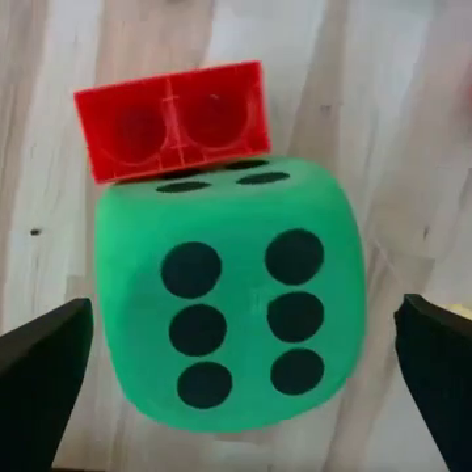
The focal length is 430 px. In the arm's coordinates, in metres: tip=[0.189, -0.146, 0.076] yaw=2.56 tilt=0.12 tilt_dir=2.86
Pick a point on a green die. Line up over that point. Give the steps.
Green die: pixel (226, 304)
Spot straight below the gripper: (242, 313)
Offset right in the picture ≈ -0.004 m
Offset up in the picture ≈ 0.002 m
Picture right, in the arm's axes = (cos(yaw), sin(yaw)) = (cos(2.56), sin(2.56)) = (-0.836, 0.549)
Picture up, in the arm's axes = (-sin(yaw), cos(yaw)) = (-0.549, -0.836)
Move = offset right · picture right + offset up · picture up = -0.004 · (-0.836, 0.549) + 0.002 · (-0.549, -0.836) = (0.002, -0.004) m
New position = tip + move = (0.189, -0.146) + (0.002, -0.004) = (0.191, -0.150) m
Length of the move = √(0.002² + (-0.004)²) = 0.004 m
Lined up before moving (within 0.02 m)? 0.004 < 0.02, so yes
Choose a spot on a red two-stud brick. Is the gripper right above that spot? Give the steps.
Red two-stud brick: pixel (171, 118)
Spot straight below the gripper: (242, 313)
Offset right in the picture ≈ -0.015 m
Offset up in the picture ≈ 0.046 m
Picture right, in the arm's axes = (cos(yaw), sin(yaw)) = (cos(2.56), sin(2.56)) = (-0.836, 0.549)
Picture up, in the arm's axes = (-sin(yaw), cos(yaw)) = (-0.549, -0.836)
Move = offset right · picture right + offset up · picture up = -0.015 · (-0.836, 0.549) + 0.046 · (-0.549, -0.836) = (-0.013, -0.047) m
New position = tip + move = (0.189, -0.146) + (-0.013, -0.047) = (0.176, -0.193) m
Length of the move = √((-0.013)² + (-0.047)²) = 0.049 m
Lined up (within 0.02 m)? 0.049 ≥ 0.02, so no
